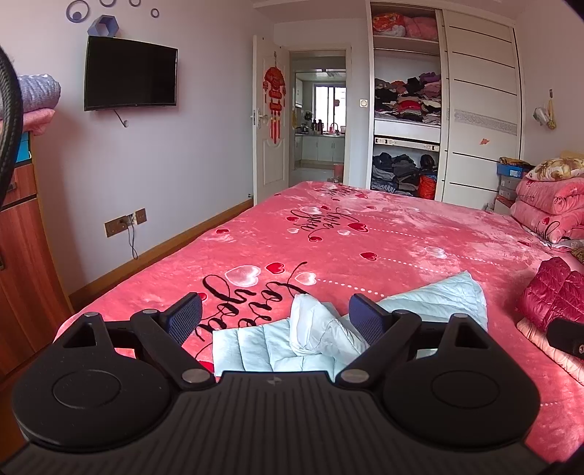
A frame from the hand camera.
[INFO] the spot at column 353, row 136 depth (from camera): 2.60 metres
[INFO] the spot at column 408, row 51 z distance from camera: 2.03 metres
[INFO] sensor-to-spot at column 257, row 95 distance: 2.34 metres
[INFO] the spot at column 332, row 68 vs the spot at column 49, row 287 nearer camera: the spot at column 49, row 287
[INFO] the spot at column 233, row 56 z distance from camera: 1.95 metres
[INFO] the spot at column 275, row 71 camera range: 2.51 metres
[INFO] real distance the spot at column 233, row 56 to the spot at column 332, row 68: 1.43 metres
